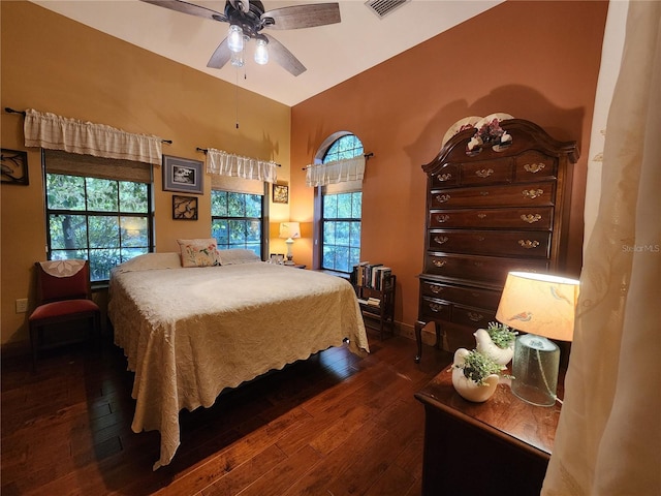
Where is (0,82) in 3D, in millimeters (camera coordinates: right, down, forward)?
(-2975, -1494, 2482)

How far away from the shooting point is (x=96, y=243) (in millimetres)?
3100

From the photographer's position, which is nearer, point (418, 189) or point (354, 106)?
point (418, 189)

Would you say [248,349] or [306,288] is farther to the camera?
[306,288]

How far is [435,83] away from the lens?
292 centimetres

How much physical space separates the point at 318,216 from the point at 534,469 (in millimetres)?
3885

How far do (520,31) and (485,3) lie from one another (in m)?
0.42

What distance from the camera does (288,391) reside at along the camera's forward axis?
7.06ft

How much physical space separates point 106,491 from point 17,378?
170cm

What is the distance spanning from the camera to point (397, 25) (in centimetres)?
273

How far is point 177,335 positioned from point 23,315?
2.44m

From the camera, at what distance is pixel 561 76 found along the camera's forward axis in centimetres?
220

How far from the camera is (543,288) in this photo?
0.97 m

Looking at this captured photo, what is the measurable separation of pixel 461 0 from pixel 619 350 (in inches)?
125

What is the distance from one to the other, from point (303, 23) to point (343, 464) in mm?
3001

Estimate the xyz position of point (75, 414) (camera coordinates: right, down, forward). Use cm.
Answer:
(-169, 111, 183)

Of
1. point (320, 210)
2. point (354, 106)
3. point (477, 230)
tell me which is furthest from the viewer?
point (320, 210)

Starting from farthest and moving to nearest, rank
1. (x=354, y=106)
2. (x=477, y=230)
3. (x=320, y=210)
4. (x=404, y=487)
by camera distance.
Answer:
(x=320, y=210) → (x=354, y=106) → (x=477, y=230) → (x=404, y=487)

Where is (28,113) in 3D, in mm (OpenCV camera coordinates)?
(-2809, -1253, 2561)

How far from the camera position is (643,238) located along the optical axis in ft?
1.19

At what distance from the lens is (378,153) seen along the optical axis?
11.4 ft

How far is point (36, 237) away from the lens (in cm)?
270

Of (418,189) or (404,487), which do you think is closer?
(404,487)
